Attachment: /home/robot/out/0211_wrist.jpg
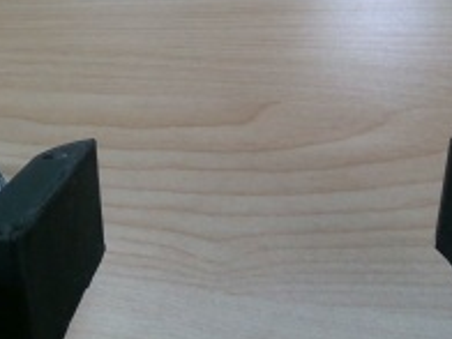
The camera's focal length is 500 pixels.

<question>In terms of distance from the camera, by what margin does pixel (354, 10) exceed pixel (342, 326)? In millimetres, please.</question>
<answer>88</answer>
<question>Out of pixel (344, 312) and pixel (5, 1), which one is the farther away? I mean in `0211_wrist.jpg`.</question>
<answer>pixel (5, 1)</answer>
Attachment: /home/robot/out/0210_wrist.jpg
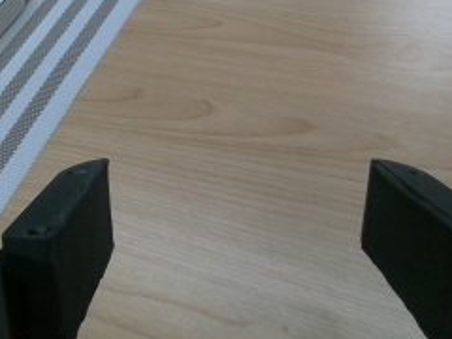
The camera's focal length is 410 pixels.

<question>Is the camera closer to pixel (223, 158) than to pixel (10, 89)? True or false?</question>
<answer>true</answer>
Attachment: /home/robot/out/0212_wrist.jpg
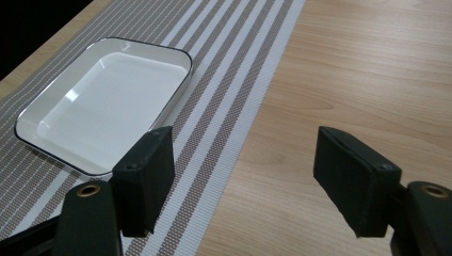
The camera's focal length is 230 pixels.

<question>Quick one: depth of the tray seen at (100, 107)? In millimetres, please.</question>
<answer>247</answer>
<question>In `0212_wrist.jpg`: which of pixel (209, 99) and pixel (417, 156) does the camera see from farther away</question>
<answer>pixel (209, 99)</answer>
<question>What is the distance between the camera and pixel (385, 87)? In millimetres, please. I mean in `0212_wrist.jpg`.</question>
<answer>203</answer>
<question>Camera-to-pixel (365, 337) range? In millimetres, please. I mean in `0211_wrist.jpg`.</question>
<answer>151</answer>
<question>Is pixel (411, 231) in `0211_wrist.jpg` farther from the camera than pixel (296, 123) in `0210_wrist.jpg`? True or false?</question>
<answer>false</answer>
